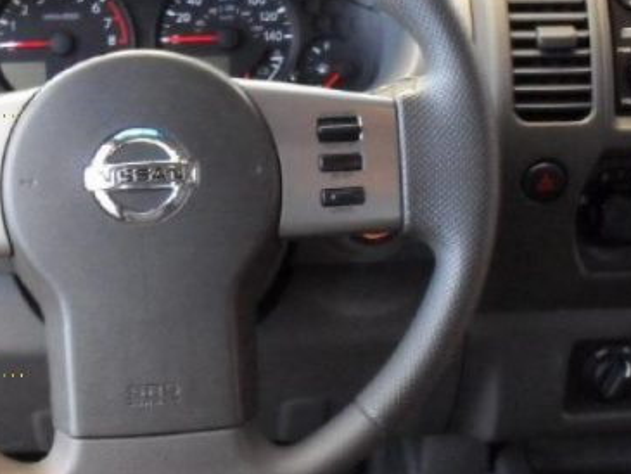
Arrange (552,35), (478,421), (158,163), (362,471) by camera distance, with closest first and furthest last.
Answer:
(158,163) → (552,35) → (478,421) → (362,471)

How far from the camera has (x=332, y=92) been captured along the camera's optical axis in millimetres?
982

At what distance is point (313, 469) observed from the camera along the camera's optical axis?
0.98 m

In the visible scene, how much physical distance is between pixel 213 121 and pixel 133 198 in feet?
0.28

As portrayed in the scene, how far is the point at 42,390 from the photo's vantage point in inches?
49.5

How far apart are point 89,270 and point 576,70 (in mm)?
484

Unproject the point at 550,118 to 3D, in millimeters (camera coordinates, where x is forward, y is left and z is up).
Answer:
(1125, -217, 109)

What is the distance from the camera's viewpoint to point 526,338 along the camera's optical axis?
4.18 ft

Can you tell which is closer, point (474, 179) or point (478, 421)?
point (474, 179)

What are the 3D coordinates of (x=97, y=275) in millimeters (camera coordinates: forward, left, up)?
(952, 169, -30)

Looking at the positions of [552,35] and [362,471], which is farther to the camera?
[362,471]

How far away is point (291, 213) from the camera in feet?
3.19

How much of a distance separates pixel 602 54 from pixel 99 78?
46cm

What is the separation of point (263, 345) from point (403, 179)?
1.02 feet

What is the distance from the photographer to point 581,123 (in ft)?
3.69

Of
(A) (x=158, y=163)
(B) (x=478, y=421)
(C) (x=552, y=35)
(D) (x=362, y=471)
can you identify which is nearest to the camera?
(A) (x=158, y=163)

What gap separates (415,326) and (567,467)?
1.77 ft

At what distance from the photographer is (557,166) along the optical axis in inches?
44.8

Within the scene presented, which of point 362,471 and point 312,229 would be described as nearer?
point 312,229

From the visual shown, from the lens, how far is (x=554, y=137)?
3.69 ft

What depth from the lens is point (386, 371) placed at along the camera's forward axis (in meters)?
0.98

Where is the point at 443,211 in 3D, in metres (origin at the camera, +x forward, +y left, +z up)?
(0.97, -0.10, 0.02)

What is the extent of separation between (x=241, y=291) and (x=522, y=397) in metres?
0.45
